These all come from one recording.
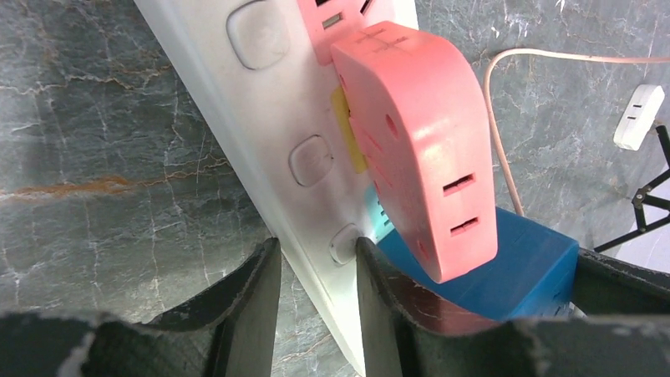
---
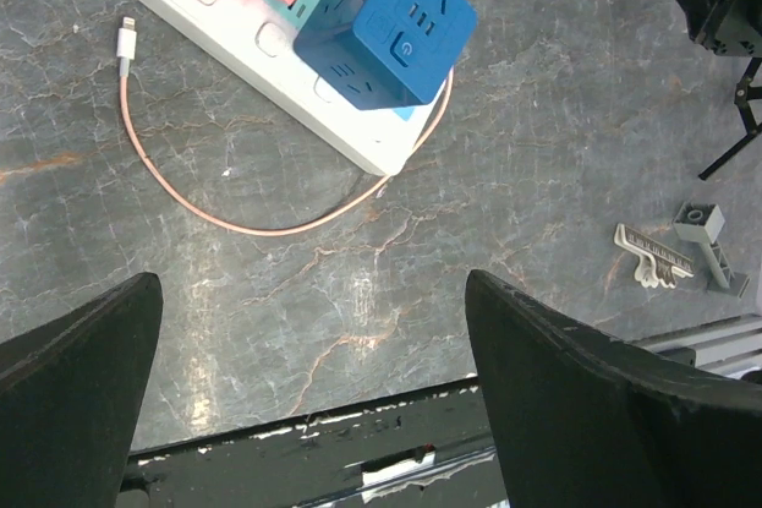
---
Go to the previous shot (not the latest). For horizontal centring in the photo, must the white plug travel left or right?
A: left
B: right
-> A
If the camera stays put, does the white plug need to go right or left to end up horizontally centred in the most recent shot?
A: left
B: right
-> B
